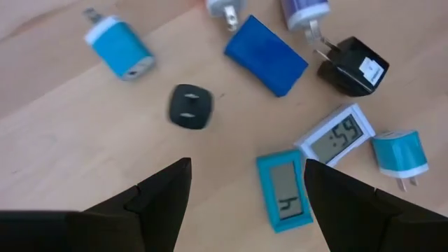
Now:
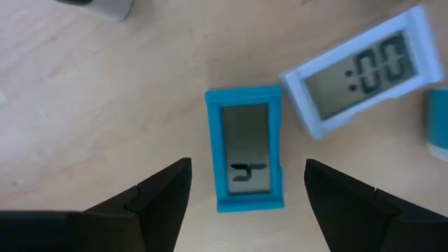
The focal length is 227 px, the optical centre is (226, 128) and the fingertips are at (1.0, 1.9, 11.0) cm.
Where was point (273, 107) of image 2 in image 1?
[296, 162]
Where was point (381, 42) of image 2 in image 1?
[342, 121]
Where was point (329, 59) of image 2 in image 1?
[320, 133]
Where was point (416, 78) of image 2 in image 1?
[363, 135]
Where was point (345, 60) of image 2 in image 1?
[328, 132]
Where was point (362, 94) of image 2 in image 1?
[340, 147]
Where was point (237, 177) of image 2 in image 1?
[282, 207]
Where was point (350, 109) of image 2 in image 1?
[336, 156]
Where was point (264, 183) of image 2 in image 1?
[298, 208]
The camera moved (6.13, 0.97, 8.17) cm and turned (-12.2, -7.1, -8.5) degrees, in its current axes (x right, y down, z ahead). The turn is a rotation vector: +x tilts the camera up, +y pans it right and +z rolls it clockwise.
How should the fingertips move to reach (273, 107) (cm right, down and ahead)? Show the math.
Match in image 1: (296, 162)
Lens distortion: small
With the camera's turn undone = (296, 162) rotated by (12.2, 7.1, 8.5) degrees = (324, 126)
Disparity in x = 324 - 273 = 51 px
Pixels from centre = 324 - 226 = 98 px
Depth = (focal length · move right - pixels from centre · move ahead) / disparity = (227 · 6.13 - 98 · 8.17) / 51 = (1391.51 - 800.66) / 51 = 590.85 / 51 = 11.6 cm
Right of the camera = (x - centre x) · depth / focal length = (273 - 226) · 11.6 / 227 = 2.4 cm
Down from the camera = (y - centre y) · depth / focal length = (107 - 128) · 11.6 / 227 = -1.1 cm
Offset = (right, down, depth) - fingertips = (2.4, -1.1, 11.6) - (1.0, 1.9, 11.0) = (1.4, -3.0, 0.6) cm
Would closing now pinch that exact spot? no
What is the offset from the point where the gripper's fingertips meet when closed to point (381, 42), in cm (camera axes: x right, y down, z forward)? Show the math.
Match in image 1: (342, 121)
Lens distortion: small
With the camera's turn undone = (342, 121) rotated by (12.2, 7.1, 8.5) degrees = (387, 91)
Disparity in y = 91 - 42 = 49 px
Pixels from centre = 91 - 128 = -37 px
Depth = (focal length · move down - pixels from centre · move ahead) / disparity = (227 · 0.97 - (-37) · 8.17) / 49 = (220.19 - (-302.29)) / 49 = 522.48 / 49 = 10.7 cm
Right of the camera = (x - centre x) · depth / focal length = (381 - 226) · 10.7 / 227 = 7.3 cm
Down from the camera = (y - centre y) · depth / focal length = (42 - 128) · 10.7 / 227 = -4.1 cm
Offset = (right, down, depth) - fingertips = (7.3, -4.1, 10.7) - (1.0, 1.9, 11.0) = (6.3, -6.0, -0.3) cm
Would closing now pinch that exact spot? no
